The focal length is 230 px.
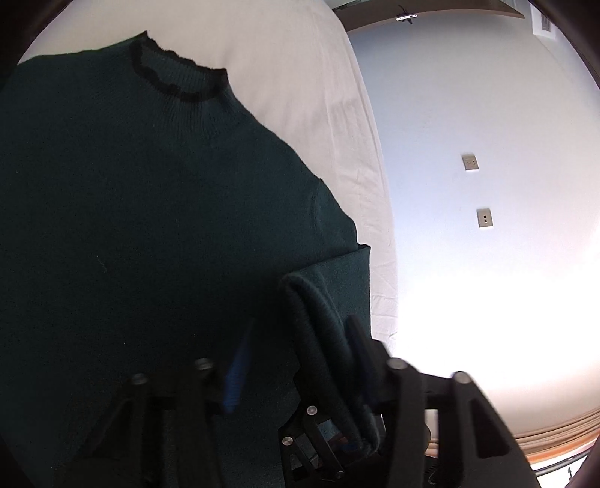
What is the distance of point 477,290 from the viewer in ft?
3.23

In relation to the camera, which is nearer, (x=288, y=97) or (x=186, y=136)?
(x=186, y=136)

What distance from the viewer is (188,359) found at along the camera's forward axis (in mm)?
130

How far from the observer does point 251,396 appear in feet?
0.55

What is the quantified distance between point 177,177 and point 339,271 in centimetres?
20.2

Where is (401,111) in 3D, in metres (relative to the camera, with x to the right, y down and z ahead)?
(0.644, -0.952, 1.150)

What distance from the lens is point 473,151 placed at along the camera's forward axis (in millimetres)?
933

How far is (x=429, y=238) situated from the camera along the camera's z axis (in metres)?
1.14

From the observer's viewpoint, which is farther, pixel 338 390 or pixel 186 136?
pixel 186 136

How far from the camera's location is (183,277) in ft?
0.43

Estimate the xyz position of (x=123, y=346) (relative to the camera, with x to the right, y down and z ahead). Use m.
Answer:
(-0.100, 0.048, 0.094)

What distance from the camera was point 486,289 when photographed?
0.95m

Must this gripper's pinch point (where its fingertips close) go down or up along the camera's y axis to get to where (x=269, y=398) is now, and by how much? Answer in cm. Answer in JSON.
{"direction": "down", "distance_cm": 9.0}

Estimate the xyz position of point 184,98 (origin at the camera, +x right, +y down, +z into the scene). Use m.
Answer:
(-0.091, -0.126, 0.129)

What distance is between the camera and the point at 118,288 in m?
0.10

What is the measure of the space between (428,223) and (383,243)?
89.7 centimetres

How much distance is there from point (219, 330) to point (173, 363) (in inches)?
1.67

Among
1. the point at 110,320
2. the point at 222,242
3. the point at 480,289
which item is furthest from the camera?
the point at 480,289

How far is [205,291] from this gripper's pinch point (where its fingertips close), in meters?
0.07

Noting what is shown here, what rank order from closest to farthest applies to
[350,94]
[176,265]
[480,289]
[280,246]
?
[176,265], [280,246], [350,94], [480,289]

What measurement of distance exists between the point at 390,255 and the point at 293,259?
1.080 feet

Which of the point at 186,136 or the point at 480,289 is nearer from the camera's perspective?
the point at 186,136

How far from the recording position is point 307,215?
244 millimetres

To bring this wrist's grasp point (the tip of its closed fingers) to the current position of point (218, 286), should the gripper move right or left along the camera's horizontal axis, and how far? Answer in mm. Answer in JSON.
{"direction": "left", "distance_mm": 58}

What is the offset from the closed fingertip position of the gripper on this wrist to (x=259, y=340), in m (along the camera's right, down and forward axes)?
(-0.034, 0.031, 0.050)

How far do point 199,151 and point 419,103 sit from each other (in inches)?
61.06

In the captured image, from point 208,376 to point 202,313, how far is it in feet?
0.24
